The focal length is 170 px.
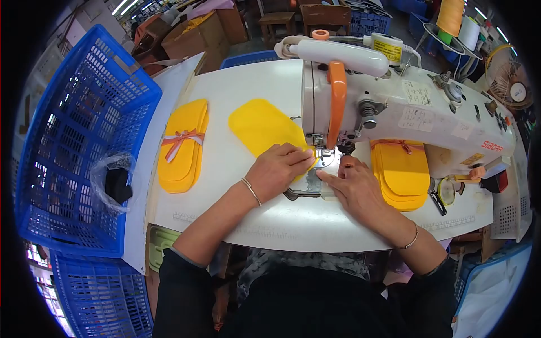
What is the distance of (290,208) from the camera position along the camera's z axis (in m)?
0.327

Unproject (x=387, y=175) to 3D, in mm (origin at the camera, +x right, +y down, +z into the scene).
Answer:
(206, 10, 278)

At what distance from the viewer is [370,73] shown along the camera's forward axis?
0.347 feet

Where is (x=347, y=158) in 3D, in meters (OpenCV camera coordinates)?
(0.090, -0.014, 0.210)

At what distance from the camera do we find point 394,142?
28.6 centimetres

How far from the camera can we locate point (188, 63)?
57.7cm

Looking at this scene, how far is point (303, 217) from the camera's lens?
316 millimetres

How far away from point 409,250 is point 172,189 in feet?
1.741

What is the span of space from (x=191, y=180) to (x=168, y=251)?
17.3cm

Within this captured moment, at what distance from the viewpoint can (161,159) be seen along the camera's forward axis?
382mm

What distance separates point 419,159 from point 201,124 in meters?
0.522

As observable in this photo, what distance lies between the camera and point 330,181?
30.0 cm

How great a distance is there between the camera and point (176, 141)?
0.390 metres

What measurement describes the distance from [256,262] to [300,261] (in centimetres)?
13.5

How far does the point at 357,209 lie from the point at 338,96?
207mm

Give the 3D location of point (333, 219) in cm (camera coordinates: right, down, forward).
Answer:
(10.5, 9.3, 30.4)

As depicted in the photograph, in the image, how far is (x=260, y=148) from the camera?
14.52 inches
